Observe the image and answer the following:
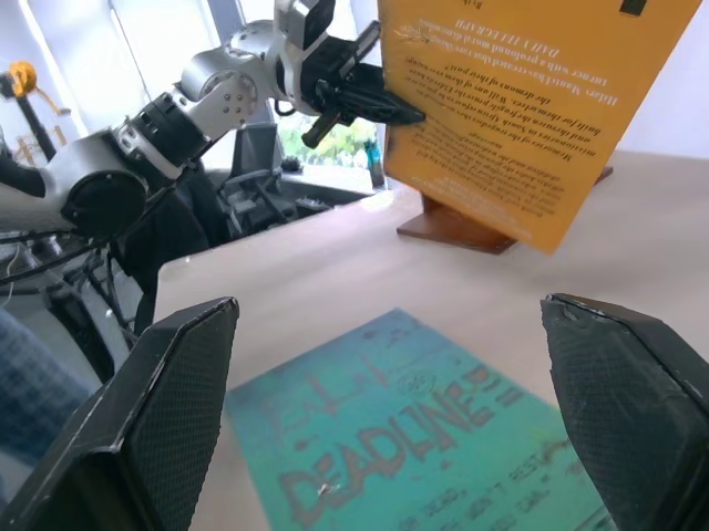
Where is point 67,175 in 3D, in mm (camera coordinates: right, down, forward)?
(-225, -74, 349)

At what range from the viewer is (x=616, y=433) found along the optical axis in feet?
0.23

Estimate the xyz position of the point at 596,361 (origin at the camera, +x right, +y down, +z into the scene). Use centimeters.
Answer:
(4.5, 1.7, 7.7)

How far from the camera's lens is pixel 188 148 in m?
0.39

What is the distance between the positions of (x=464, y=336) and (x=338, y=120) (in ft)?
0.72

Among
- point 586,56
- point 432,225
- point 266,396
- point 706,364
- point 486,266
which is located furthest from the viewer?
point 432,225

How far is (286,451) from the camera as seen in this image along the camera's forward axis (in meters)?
0.27

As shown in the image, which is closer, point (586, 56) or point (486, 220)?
point (586, 56)

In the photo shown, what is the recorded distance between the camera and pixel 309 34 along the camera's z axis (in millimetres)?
350

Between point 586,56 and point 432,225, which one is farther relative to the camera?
point 432,225

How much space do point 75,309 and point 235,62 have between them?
763 mm

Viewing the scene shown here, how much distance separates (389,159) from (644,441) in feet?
1.22

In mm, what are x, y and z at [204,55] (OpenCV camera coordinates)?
(-123, -182, 375)

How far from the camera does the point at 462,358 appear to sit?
11.91 inches

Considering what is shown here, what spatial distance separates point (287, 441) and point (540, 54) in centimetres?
28.8

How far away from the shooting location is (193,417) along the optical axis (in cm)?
7.3

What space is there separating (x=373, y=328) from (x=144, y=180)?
9.31 inches

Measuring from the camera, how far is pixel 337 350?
35.2 cm

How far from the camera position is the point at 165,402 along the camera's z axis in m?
0.07

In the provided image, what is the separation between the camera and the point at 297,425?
0.28 meters

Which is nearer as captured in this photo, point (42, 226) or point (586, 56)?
point (586, 56)

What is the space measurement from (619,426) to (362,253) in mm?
508

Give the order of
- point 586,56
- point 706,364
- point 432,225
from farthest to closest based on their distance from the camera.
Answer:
point 432,225 → point 586,56 → point 706,364
